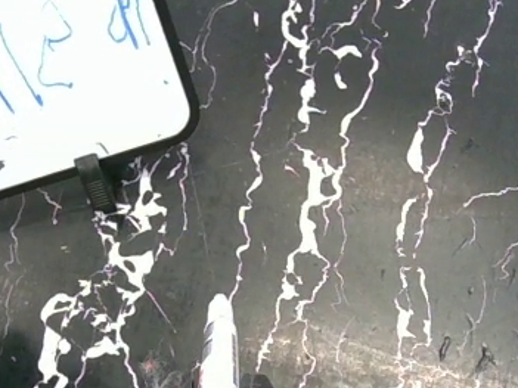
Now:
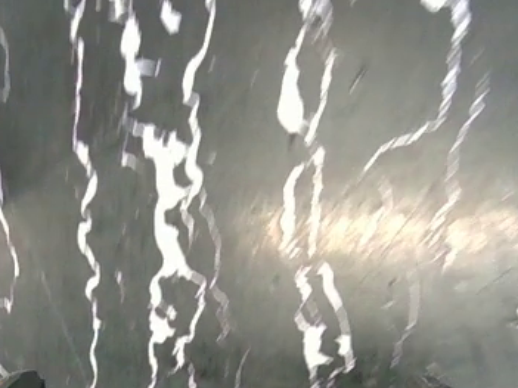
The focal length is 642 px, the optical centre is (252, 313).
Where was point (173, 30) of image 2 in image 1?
[342, 87]
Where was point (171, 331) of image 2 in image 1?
[297, 293]
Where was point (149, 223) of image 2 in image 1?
[296, 214]
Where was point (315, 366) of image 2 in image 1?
[402, 338]
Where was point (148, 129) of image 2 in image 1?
[308, 152]
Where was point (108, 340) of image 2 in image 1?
[246, 291]
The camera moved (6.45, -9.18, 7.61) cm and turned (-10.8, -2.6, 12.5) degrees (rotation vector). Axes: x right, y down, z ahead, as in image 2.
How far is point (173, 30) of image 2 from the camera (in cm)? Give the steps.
Match in image 1: (342, 87)
Lens distortion: small
With the camera's turn undone = (342, 87) rotated by (10.8, 2.6, -12.5) degrees = (311, -81)
Shift in x = 311 - 173 = 138 px
Pixels from centre = 311 - 252 = 59 px
Depth = (focal length * move right - pixels from centre * move ahead) / shift = (642 * 6.45 - 59 * 7.61) / 138 = (4140.9 - 448.99) / 138 = 3691.91 / 138 = 26.8 cm
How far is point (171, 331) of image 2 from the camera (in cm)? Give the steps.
Match in image 1: (297, 293)
Lens distortion: small
With the camera's turn undone = (297, 293) rotated by (10.8, 2.6, -12.5) degrees = (309, 157)
Shift in y = 157 - 331 = -174 px
Pixels from centre = 157 - 313 = -156 px
Depth = (focal length * move down - pixels from centre * move ahead) / shift = (642 * (-9.18) - (-156) * 7.61) / (-174) = (-5893.56 - (-1187.16)) / (-174) = -4706.4 / (-174) = 27.0 cm
